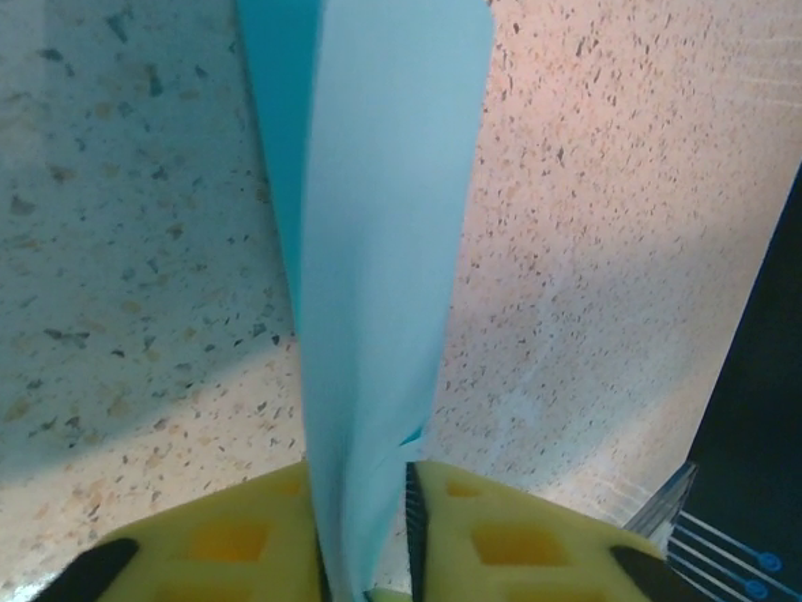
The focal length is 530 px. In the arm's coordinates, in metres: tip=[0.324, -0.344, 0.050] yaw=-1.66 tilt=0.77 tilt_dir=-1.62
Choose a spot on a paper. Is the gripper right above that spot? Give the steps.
Paper: pixel (401, 45)
Going straight down, the gripper lands at: (255, 391)
Gap right in the image: about 0.042 m
Gap up in the image: about 0.069 m
Image right, in the arm's axes = (cos(yaw), sin(yaw)) = (cos(-1.66), sin(-1.66)) = (-0.089, -0.996)
Image up, in the arm's axes = (-sin(yaw), cos(yaw)) = (0.996, -0.089)
Move = gap right * image right + gap up * image up = 0.042 * (-0.089, -0.996) + 0.069 * (0.996, -0.089) = (0.065, -0.048) m
Target = tip + move = (0.324, -0.344) + (0.065, -0.048) = (0.389, -0.392) m
Distance to move = sqrt(0.065^2 + (-0.048)^2) = 0.081 m
Lined up (within 0.02 m)? 0.081 >= 0.02, so no
